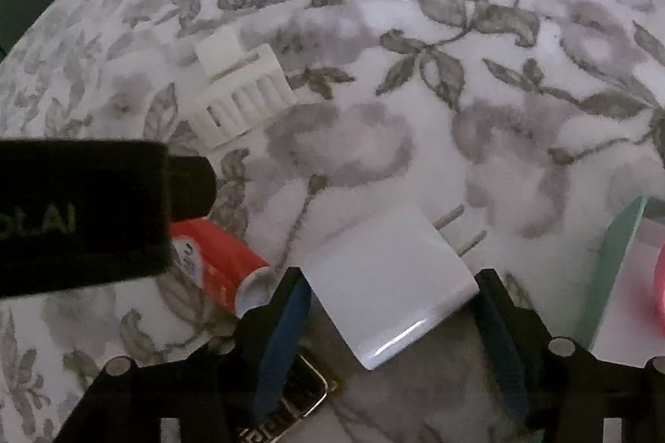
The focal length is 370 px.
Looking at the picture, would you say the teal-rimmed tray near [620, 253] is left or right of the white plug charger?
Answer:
right
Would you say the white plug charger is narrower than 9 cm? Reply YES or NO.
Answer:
YES
